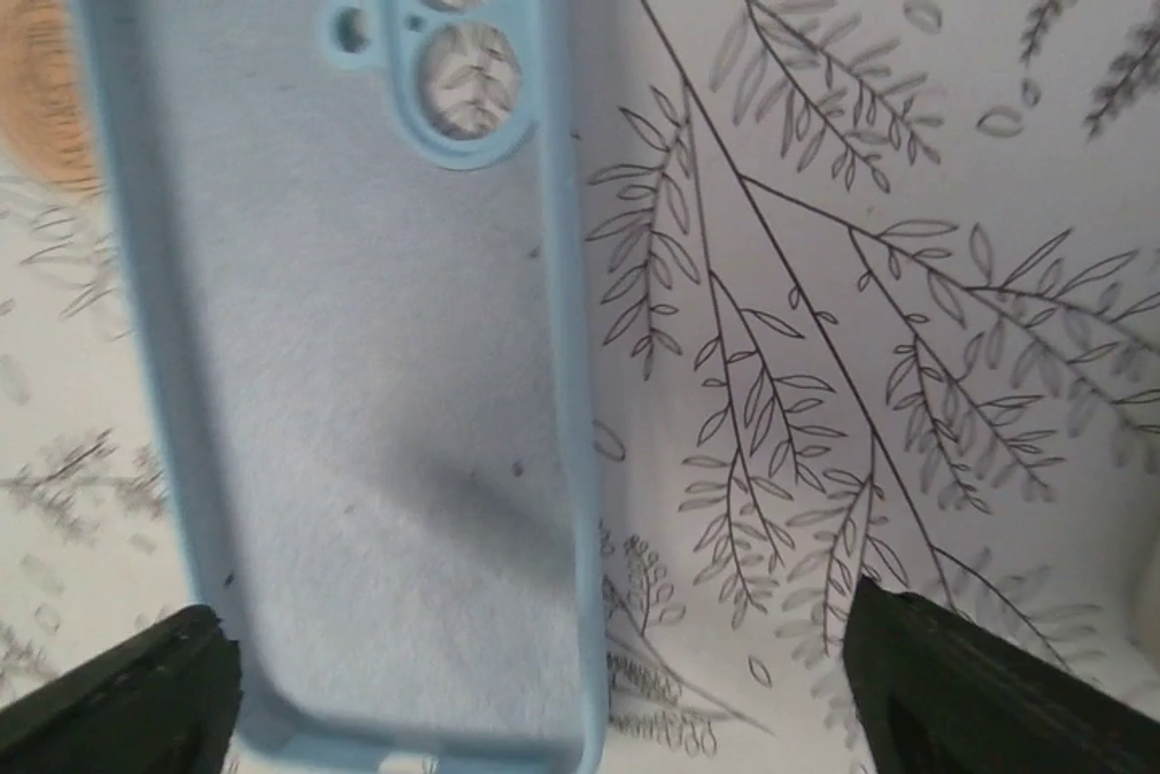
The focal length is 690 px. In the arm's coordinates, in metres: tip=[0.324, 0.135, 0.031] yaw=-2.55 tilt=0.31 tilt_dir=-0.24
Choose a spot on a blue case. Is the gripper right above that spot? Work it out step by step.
Blue case: pixel (364, 326)
Where the gripper would land: (587, 561)
Error right in the image ≈ -0.038 m
Error up in the image ≈ 0.040 m
Image right, in the arm's axes = (cos(yaw), sin(yaw)) = (cos(-2.55), sin(-2.55)) = (-0.830, -0.558)
Image up, in the arm's axes = (-sin(yaw), cos(yaw)) = (0.558, -0.830)
Move = error right · image right + error up · image up = -0.038 · (-0.830, -0.558) + 0.040 · (0.558, -0.830) = (0.054, -0.012) m
Goal = tip + move = (0.324, 0.135) + (0.054, -0.012) = (0.378, 0.123) m
Length of the move = √(0.054² + (-0.012)²) = 0.055 m
Lined up (within 0.02 m)? 0.055 ≥ 0.02, so no
